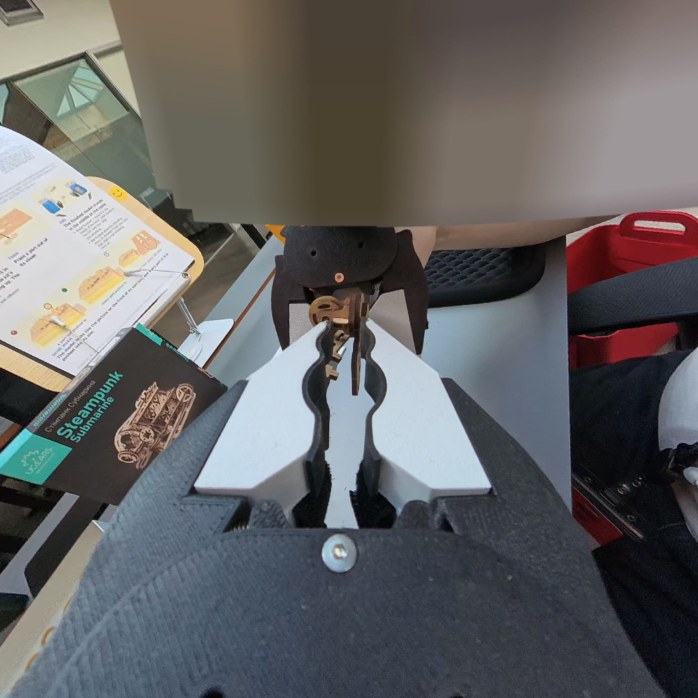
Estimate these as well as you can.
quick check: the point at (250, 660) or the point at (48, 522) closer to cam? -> The point at (250, 660).
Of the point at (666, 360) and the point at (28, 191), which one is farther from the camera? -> The point at (28, 191).
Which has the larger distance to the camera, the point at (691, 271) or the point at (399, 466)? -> The point at (691, 271).
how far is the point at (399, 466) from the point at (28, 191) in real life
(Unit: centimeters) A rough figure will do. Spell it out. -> Seventy centimetres.
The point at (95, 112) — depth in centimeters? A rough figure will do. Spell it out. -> Three hundred forty-eight centimetres.
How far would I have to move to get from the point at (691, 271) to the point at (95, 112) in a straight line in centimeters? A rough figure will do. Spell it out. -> Five hundred thirty-eight centimetres.
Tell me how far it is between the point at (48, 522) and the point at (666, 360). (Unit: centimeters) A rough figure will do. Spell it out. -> Ninety-five centimetres.
